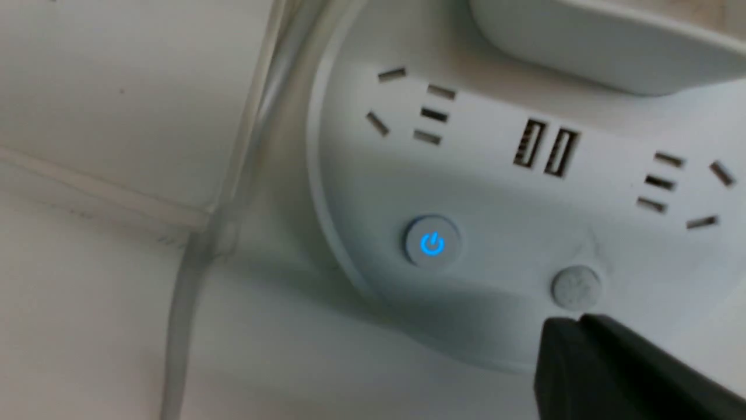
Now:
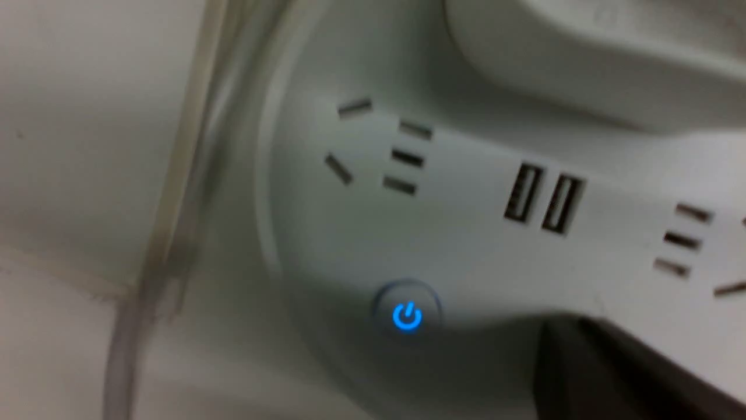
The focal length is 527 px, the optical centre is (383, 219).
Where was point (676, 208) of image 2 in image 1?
[655, 156]
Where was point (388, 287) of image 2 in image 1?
[416, 220]
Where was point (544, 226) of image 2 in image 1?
[546, 171]
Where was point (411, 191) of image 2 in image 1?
[437, 142]
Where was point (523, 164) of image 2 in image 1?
[530, 120]
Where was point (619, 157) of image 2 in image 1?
[608, 114]
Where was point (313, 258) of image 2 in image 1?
[355, 198]
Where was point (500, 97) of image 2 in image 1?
[511, 64]
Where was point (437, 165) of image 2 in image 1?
[459, 121]
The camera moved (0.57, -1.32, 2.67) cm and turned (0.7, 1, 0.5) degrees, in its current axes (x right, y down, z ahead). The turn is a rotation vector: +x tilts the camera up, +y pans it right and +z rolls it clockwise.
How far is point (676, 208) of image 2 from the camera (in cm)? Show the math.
In image 1: (655, 156)
Lens distortion: small
Without the rotation = (655, 156) rotated by (-0.7, -1, -0.5) degrees = (643, 161)
Shift in y = 161 − 208 = -47 px
Pixels from centre = 161 − 219 = -58 px
Depth = (focal length × move down − pixels from centre × move ahead) ÷ shift = (527 × (-1.32) − (-58) × 2.67) ÷ (-47) = (-695.64 − (-154.86)) ÷ (-47) = -540.78 ÷ (-47) = 11.5 cm
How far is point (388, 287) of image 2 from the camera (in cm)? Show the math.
In image 1: (416, 220)
Lens distortion: small
Without the rotation = (416, 220) rotated by (-0.7, -1, -0.5) degrees = (407, 226)
Shift in y = 226 − 287 = -61 px
Pixels from centre = 226 − 219 = 7 px
Depth = (focal length × move down − pixels from centre × move ahead) ÷ shift = (527 × (-1.32) − 7 × 2.67) ÷ (-61) = (-695.64 − 18.69) ÷ (-61) = -714.33 ÷ (-61) = 11.7 cm
